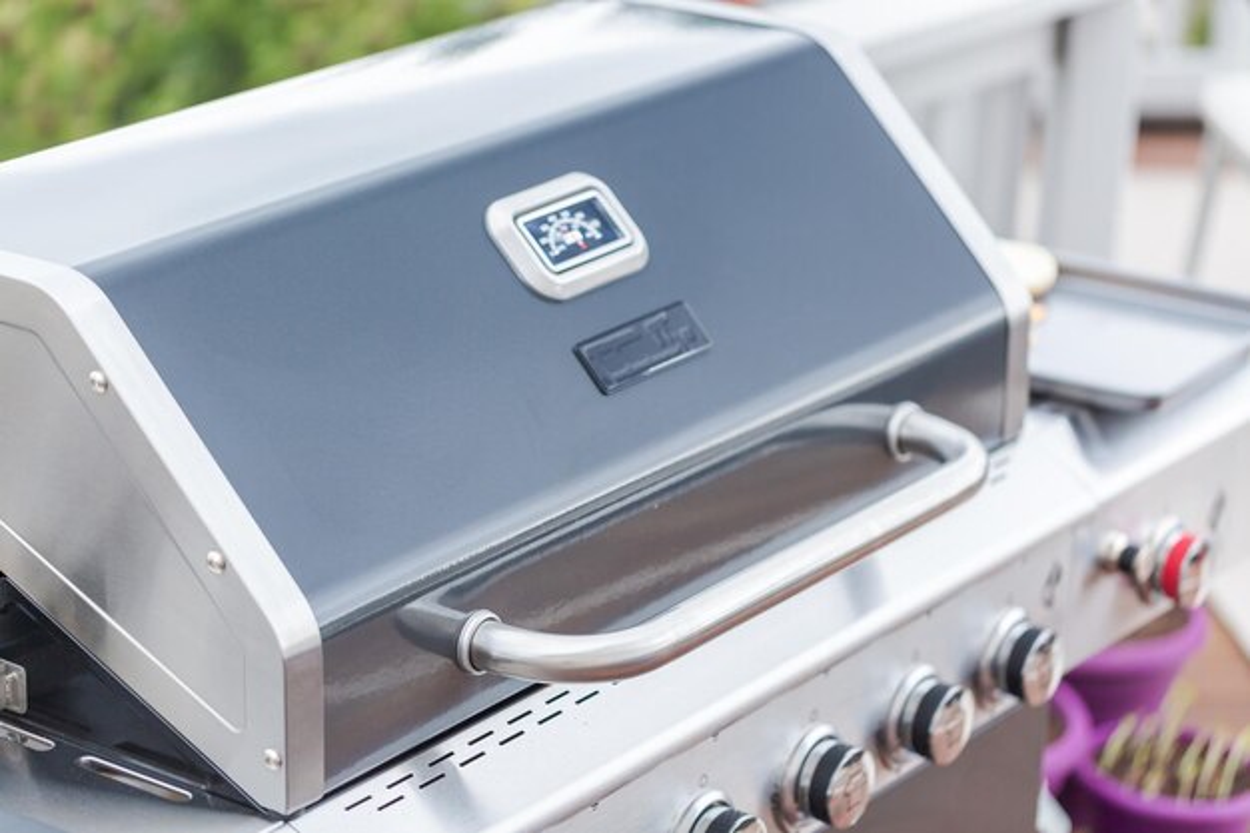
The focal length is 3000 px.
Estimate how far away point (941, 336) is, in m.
2.33
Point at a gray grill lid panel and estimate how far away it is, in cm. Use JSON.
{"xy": [486, 372], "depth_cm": 208.4}
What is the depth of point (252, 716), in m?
1.92
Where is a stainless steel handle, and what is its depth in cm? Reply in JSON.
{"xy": [747, 584], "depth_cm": 203.0}
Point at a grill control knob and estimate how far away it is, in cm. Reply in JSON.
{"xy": [1163, 562], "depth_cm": 246.3}
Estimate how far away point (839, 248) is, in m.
2.32
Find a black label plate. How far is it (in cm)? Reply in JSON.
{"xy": [641, 348], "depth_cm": 216.2}
